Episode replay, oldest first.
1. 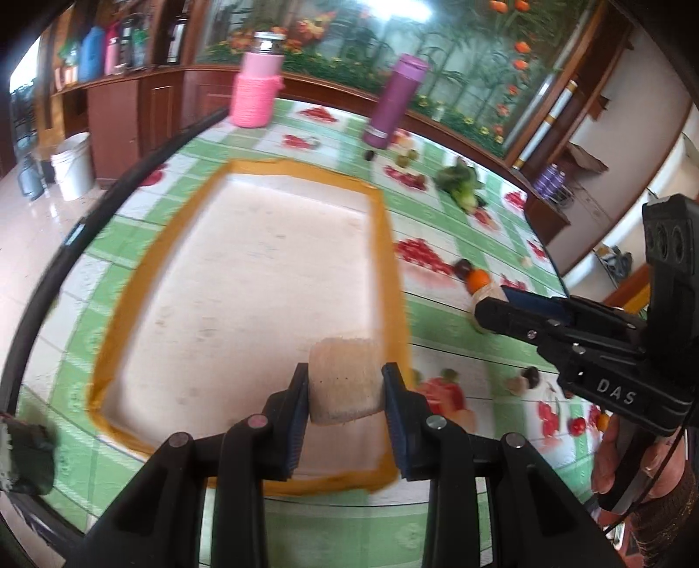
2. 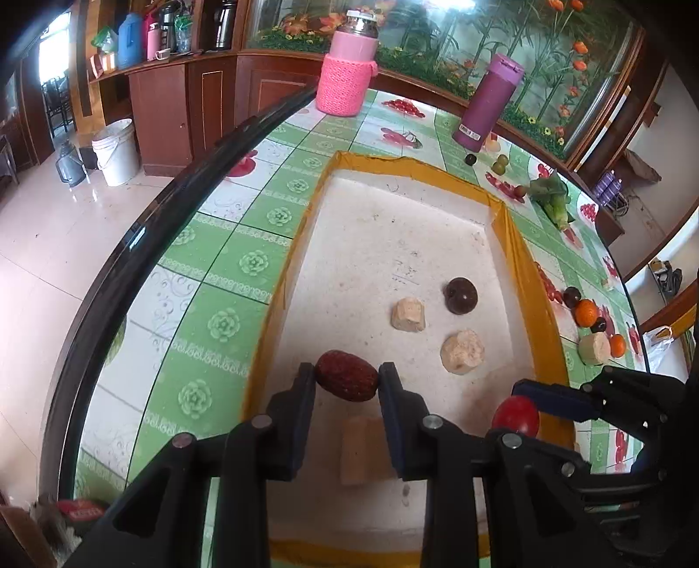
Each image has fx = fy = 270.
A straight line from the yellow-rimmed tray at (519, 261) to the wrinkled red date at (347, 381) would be 7.7 inches long.
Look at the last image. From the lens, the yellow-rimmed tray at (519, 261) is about 8.0 inches away.
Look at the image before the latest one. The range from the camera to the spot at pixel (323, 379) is 4.0 inches.
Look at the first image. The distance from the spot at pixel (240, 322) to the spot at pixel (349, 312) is 3.6 inches.
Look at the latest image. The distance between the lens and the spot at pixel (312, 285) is 7.0 inches.
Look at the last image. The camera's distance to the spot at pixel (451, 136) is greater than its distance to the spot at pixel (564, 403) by 12.9 inches.
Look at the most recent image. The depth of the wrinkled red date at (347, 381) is 4.4 inches.
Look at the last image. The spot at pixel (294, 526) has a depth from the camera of 3.9 inches.
